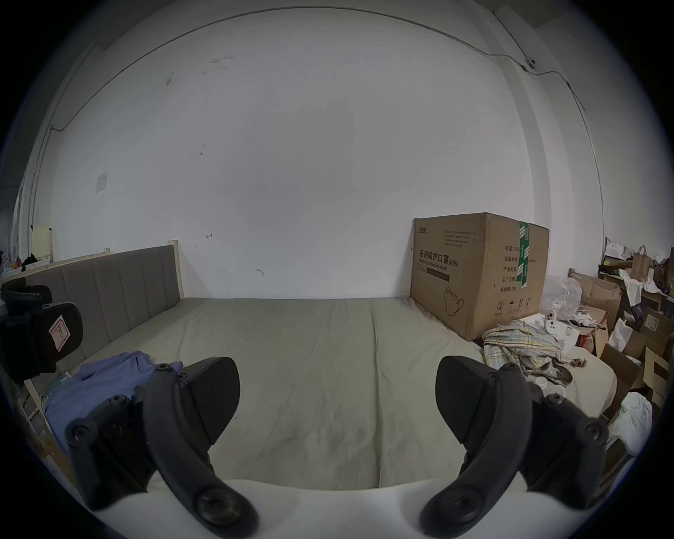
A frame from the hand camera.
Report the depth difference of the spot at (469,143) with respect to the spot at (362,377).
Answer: approx. 538 mm
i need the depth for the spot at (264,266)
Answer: approx. 1112 mm
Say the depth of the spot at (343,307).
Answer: approx. 1022 mm
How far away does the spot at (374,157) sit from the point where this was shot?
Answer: approx. 1048 mm
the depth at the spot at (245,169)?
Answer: approx. 996 mm
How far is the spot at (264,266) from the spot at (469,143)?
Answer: approx. 1631 mm
